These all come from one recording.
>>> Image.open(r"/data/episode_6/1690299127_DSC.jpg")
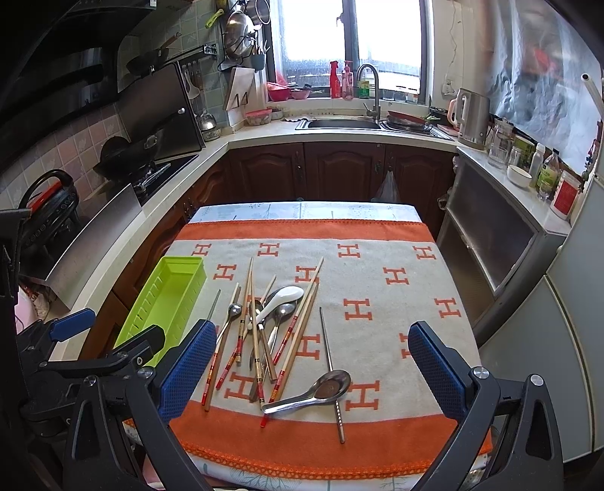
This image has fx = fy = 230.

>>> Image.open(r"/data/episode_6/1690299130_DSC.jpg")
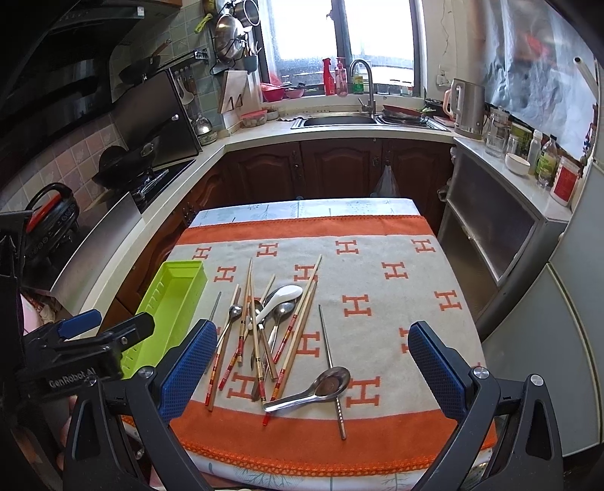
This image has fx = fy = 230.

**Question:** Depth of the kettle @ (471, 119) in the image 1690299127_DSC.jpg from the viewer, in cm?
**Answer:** 77.4 centimetres

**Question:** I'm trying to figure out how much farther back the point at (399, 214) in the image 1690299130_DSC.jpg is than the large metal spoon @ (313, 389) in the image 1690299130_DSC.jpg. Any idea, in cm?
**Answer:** 29.1 centimetres

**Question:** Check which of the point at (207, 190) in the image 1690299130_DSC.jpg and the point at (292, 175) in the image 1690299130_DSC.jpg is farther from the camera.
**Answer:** the point at (292, 175) in the image 1690299130_DSC.jpg

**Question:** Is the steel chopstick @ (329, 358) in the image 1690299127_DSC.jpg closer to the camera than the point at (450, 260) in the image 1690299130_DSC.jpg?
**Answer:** yes

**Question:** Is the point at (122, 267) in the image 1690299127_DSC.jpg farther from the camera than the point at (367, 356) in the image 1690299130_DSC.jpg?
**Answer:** yes

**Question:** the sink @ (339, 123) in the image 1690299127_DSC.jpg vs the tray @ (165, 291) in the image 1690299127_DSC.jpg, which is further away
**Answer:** the sink

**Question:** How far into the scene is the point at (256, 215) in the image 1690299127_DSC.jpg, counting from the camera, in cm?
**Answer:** 62.5 centimetres

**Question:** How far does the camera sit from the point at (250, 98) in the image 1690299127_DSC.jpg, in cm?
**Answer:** 111.4 centimetres

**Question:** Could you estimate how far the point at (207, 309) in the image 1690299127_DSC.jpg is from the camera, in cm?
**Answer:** 39.9 centimetres

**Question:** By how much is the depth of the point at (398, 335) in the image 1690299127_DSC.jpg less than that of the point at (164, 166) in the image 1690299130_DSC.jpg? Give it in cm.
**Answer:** 52.5 centimetres

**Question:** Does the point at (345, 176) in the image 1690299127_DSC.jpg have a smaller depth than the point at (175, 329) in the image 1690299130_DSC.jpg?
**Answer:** no

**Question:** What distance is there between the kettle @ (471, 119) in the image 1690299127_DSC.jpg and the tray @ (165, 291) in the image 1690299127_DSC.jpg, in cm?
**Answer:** 137.5 centimetres

